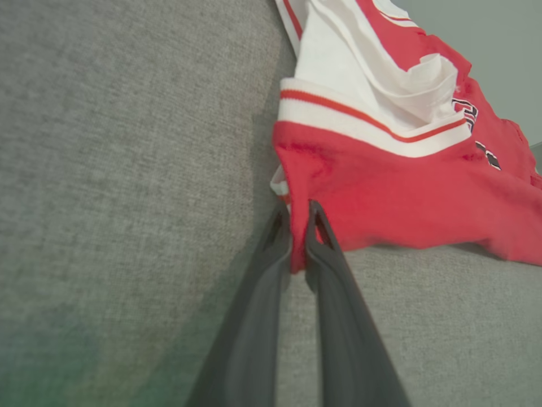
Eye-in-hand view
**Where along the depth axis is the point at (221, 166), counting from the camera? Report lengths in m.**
0.100 metres, roughly.

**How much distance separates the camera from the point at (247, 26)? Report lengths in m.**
It's about 0.129 metres away.

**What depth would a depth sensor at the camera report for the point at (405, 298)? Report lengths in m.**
Depth: 0.132 metres.

